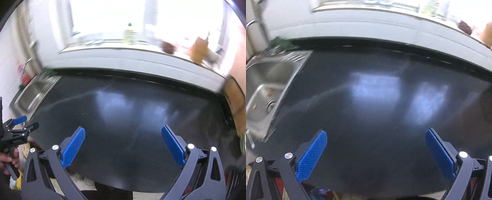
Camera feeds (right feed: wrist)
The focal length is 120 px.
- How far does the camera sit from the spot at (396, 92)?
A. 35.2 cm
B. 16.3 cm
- A
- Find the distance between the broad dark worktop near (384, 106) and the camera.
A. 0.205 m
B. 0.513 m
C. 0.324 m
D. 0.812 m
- C
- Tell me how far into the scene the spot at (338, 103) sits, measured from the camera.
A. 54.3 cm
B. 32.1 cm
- B
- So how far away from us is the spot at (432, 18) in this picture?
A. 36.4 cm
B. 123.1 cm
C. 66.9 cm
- A
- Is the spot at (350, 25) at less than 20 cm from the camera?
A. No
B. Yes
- A
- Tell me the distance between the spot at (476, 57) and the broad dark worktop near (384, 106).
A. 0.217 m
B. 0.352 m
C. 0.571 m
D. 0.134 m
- C
